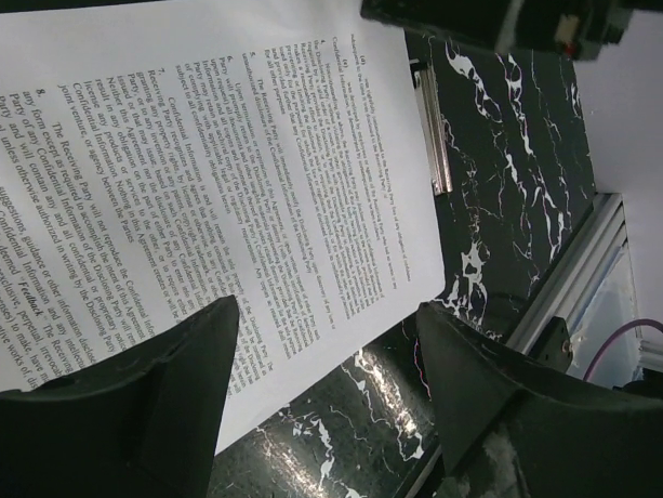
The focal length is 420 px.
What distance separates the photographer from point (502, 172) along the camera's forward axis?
365 mm

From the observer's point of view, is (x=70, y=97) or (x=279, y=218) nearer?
(x=70, y=97)

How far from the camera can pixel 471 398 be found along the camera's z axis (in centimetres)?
9.6

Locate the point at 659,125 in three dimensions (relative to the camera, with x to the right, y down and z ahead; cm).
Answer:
(36.7, -13.9, 46.6)

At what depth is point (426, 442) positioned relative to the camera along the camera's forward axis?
1.095ft

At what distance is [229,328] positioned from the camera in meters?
0.137

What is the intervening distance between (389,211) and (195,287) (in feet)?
0.452

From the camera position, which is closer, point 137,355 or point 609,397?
point 609,397

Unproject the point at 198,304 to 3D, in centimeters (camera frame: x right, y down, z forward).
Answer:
(-6.5, 2.7, 20.6)

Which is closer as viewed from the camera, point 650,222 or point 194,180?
point 194,180

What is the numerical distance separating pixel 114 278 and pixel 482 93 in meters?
0.298

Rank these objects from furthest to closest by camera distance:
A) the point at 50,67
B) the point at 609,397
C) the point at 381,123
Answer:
the point at 381,123 → the point at 50,67 → the point at 609,397

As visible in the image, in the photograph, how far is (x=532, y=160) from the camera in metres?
0.395

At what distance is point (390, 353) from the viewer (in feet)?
0.974

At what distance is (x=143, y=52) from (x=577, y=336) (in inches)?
20.25

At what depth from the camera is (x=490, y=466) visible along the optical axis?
8.5 cm

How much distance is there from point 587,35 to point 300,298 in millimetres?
181

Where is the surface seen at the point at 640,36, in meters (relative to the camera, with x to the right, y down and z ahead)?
(0.314, -0.216, 0.424)

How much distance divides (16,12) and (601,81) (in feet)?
1.761

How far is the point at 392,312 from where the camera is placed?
29.3cm

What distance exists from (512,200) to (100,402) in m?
0.380

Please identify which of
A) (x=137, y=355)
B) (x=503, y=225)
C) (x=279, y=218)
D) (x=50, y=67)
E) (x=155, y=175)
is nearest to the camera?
(x=137, y=355)

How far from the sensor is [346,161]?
256 millimetres
